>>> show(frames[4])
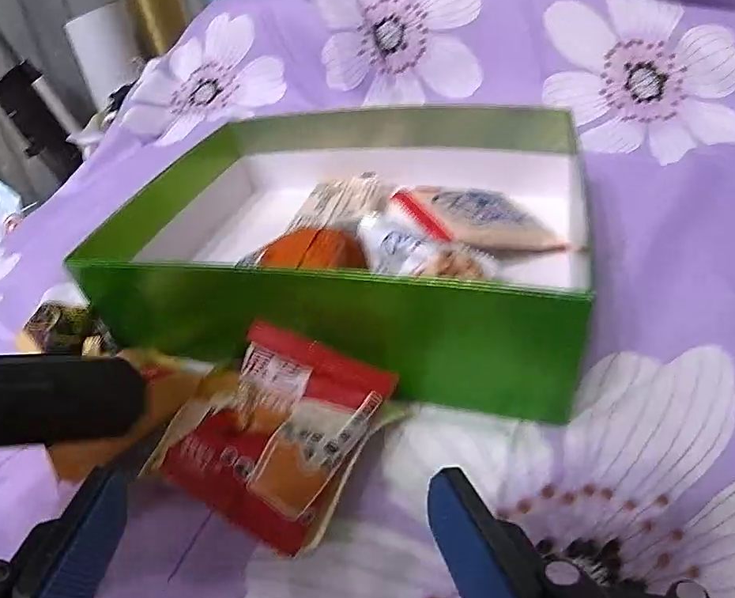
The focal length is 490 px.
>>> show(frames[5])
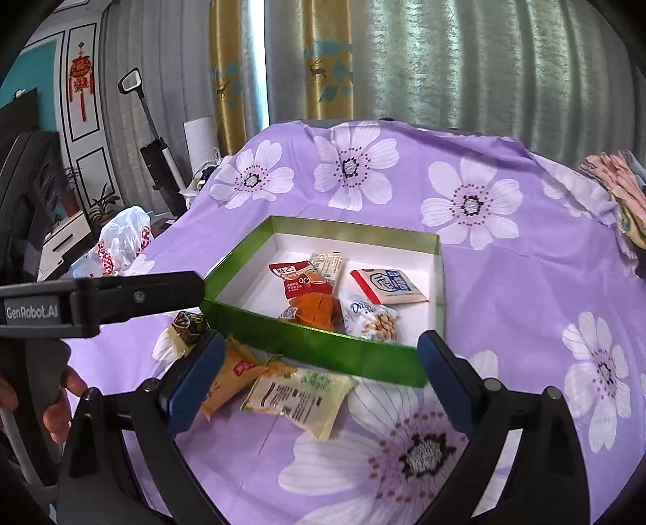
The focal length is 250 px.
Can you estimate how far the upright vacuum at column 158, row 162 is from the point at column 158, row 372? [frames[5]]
127.2 cm
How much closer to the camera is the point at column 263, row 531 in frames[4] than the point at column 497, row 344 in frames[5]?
8.9 cm
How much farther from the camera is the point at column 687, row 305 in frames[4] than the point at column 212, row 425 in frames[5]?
3.7 cm
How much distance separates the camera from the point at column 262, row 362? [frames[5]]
25.3 cm
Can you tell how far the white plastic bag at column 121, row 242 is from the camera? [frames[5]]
62.4 cm
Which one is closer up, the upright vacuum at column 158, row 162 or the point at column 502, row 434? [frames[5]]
the point at column 502, row 434
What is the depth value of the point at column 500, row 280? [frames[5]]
32.3 cm
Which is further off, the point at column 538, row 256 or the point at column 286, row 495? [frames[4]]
the point at column 538, row 256
